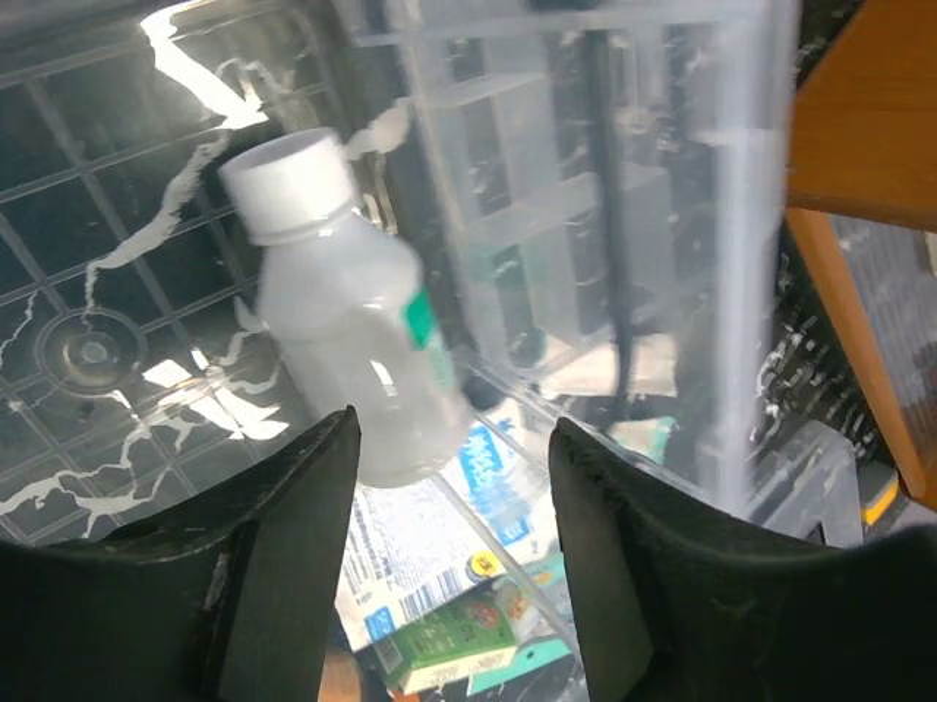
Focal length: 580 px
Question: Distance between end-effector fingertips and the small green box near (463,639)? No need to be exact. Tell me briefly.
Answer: Looks like 14cm.

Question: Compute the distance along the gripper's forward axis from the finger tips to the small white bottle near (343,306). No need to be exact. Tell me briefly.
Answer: Approx. 2cm.

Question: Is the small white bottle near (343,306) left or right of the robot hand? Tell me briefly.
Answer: Left.

